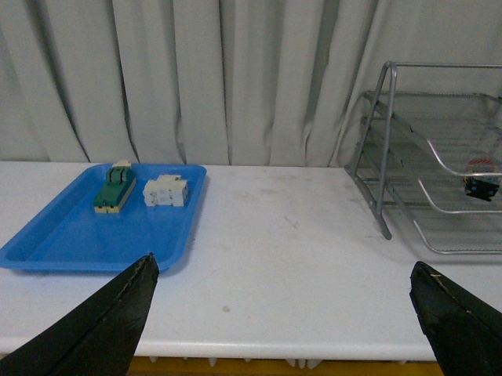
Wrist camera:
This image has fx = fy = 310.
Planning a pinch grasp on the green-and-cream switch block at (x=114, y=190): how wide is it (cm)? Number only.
5.2
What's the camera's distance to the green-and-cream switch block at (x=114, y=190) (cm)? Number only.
58.5
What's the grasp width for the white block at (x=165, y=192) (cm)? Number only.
8.0
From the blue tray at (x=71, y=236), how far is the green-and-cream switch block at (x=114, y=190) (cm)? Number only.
11.1
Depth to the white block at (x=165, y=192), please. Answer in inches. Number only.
22.8
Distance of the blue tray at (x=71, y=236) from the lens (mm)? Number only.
515
